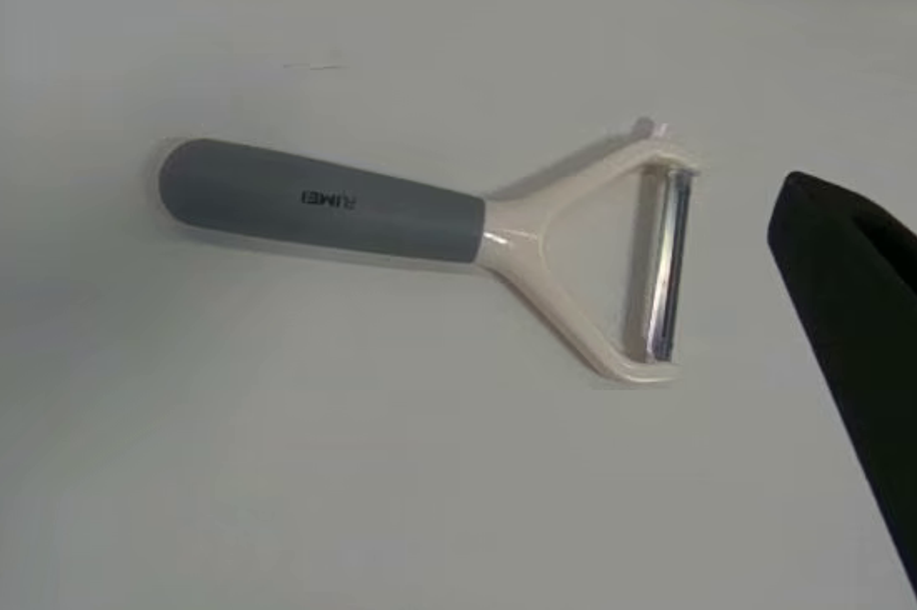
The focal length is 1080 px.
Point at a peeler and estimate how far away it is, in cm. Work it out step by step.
Pixel: (250, 190)
Endpoints: (167, 208), (681, 260)
Size in the image = √((681 − 167)² + (260 − 208)²) = 517 px
Physical size ≈ 14.0 cm
Distance from the camera = focal length × physical size ÷ size in the image = 1080 × 14.0 ÷ 517 = 29.2 cm
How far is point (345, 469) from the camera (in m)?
0.286
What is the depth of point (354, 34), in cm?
30.7
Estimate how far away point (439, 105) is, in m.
0.303
